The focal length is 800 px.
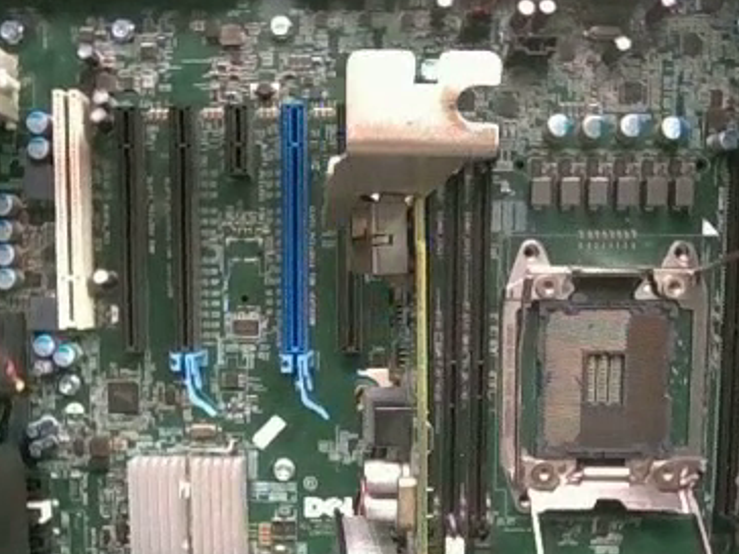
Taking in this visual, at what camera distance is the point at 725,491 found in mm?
301

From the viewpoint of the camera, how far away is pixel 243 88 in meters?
0.302

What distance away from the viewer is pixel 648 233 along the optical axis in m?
0.304

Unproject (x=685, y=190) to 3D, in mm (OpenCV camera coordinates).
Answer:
(114, -31, 299)

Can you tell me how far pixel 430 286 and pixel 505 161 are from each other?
0.053 meters

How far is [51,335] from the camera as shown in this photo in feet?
0.973

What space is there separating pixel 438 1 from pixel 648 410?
0.167 metres

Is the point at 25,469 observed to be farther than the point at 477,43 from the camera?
No

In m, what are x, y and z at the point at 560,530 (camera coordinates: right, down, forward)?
(0.073, 0.097, 0.302)

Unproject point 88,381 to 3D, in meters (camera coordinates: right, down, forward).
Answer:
(-0.107, 0.040, 0.299)

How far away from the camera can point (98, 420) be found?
11.76 inches

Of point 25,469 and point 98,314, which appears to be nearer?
point 25,469

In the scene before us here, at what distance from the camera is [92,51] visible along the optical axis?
29.5 centimetres

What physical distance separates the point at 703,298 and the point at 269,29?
0.619ft

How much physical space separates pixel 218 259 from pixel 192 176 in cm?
3.2

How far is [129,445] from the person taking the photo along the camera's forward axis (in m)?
0.299

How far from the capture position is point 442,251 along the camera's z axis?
30.1 cm

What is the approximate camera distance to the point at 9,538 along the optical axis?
25.9 cm

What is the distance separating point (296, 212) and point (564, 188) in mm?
97

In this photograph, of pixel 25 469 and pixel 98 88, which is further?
pixel 98 88

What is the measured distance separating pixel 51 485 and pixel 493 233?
19.5 cm
